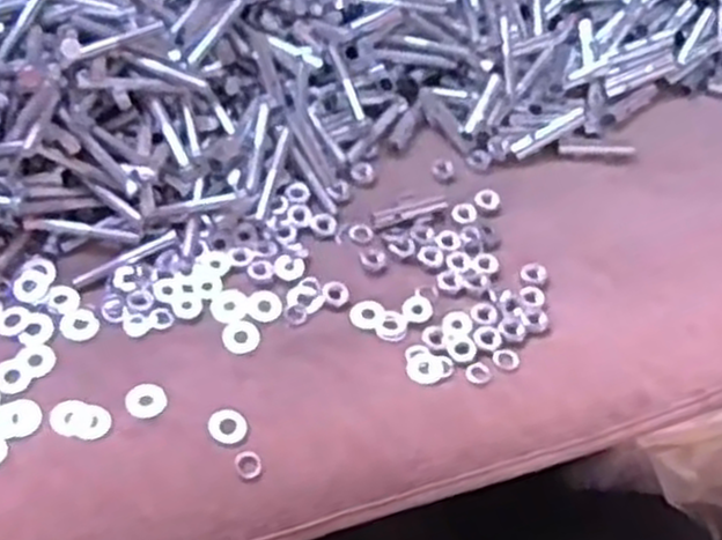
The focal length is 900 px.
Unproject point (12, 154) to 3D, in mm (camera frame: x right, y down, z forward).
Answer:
(-171, -57, 434)

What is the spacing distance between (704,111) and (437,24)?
168 millimetres

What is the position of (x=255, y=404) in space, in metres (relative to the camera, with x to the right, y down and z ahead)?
(-0.049, 0.062, 0.412)

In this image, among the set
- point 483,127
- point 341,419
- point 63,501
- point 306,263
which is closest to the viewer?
point 63,501

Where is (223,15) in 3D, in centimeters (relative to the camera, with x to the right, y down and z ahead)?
(-7.4, -13.6, 48.4)

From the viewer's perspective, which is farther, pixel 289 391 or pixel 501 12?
pixel 501 12

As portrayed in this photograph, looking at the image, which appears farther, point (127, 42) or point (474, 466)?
point (127, 42)

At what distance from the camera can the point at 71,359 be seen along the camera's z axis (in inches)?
16.28

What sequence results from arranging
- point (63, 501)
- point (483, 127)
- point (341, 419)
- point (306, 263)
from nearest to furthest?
point (63, 501) < point (341, 419) < point (306, 263) < point (483, 127)

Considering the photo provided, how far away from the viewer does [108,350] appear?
0.418m

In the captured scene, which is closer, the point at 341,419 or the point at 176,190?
the point at 341,419

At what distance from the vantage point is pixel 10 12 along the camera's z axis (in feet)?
1.490

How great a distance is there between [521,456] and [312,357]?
0.355ft

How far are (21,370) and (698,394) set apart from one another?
0.320 meters

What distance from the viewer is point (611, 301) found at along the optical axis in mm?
466

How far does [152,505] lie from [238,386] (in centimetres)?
6.7

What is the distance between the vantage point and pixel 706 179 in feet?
1.695

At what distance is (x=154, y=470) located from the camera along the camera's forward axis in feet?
1.273

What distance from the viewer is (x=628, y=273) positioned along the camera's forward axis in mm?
477

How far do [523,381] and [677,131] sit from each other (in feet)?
0.652

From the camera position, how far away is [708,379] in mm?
448

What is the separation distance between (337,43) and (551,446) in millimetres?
254

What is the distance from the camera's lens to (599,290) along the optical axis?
470 mm
